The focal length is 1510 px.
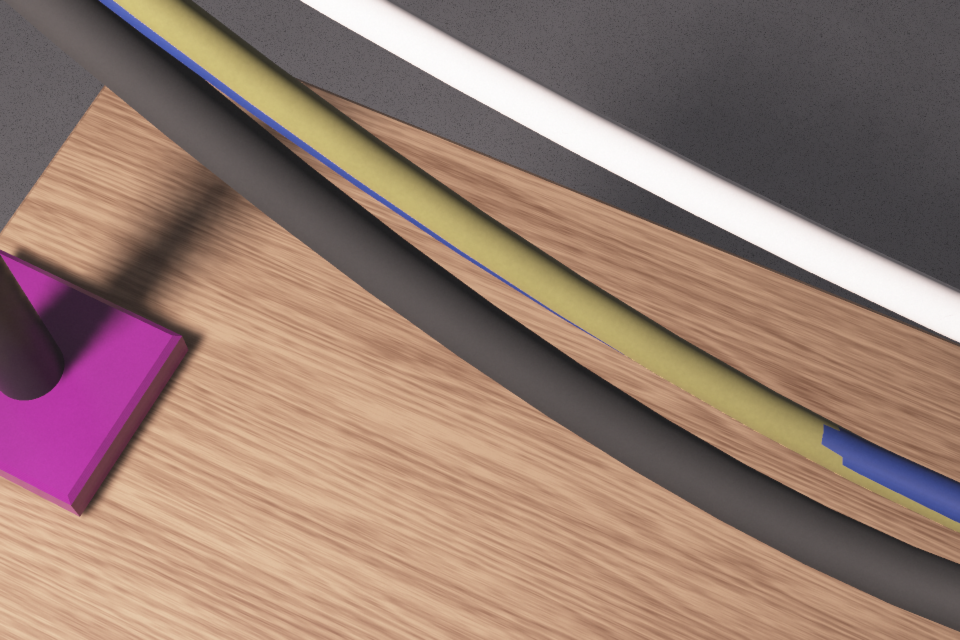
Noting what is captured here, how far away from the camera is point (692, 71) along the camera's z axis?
5.156 feet

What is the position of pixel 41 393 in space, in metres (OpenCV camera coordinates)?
(-0.139, 0.023, 0.479)

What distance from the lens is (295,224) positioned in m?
0.270

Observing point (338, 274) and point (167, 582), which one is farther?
point (338, 274)

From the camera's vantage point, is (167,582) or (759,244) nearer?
(759,244)

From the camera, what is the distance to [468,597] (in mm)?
465

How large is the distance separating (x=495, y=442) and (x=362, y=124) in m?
0.131

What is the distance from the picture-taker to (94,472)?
0.473 meters

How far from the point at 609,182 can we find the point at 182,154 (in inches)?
39.69

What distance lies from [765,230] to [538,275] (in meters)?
0.054

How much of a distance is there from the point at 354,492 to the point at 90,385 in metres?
0.091

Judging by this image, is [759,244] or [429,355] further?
[429,355]

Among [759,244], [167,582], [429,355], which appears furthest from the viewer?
[429,355]

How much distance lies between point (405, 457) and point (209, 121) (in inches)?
9.44

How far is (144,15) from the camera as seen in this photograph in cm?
23.5

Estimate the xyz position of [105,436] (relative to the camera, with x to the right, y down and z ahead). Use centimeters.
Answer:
(-11.8, 3.7, 47.4)

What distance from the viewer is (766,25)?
159.6cm

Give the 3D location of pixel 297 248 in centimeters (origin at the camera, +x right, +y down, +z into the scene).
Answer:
(-6.3, -2.5, 52.0)

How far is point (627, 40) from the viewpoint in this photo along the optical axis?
1590 mm

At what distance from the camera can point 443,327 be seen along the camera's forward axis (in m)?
0.280

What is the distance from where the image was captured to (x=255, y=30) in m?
1.603

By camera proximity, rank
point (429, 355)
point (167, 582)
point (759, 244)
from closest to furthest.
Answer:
point (759, 244) < point (167, 582) < point (429, 355)

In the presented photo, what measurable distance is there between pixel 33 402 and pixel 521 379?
0.812 feet
